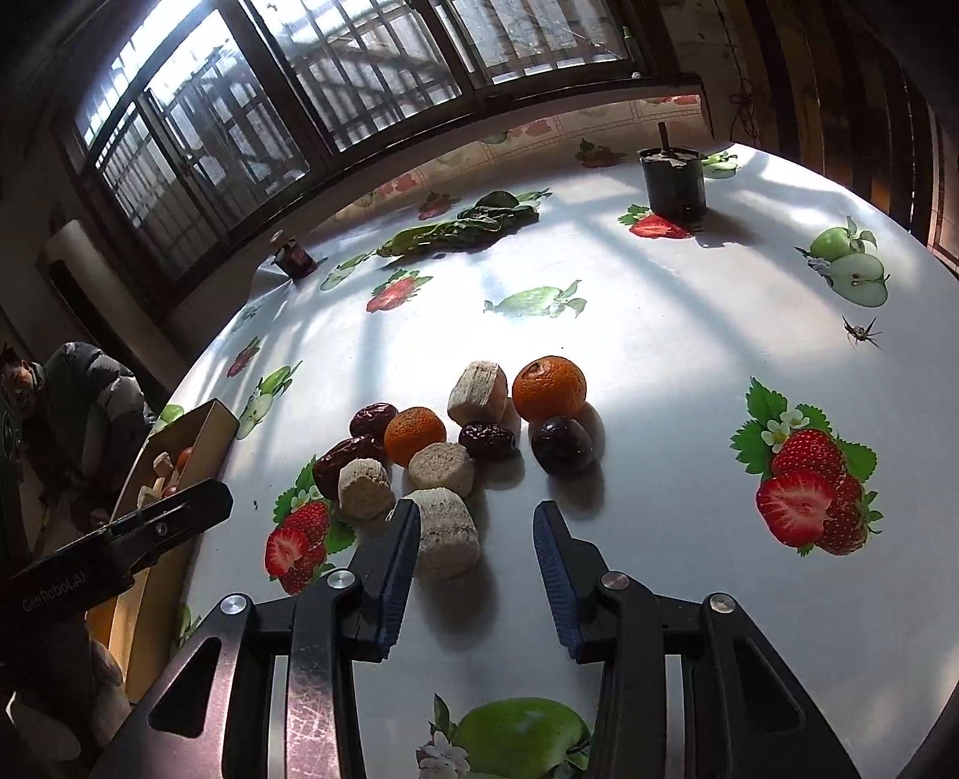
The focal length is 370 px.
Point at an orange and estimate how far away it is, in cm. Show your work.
Position in the image: (551, 385)
Opposite edges: (512, 392), (586, 382)
Size in pixels = √((586 − 512)² + (392 − 382)²) = 75 px
Real size ≈ 3.5 cm
Depth = focal length × real size ÷ size in pixels = 370 × 3.5 ÷ 75 = 17.3 cm
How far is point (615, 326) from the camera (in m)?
0.205
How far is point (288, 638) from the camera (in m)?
0.065
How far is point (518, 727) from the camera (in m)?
0.096
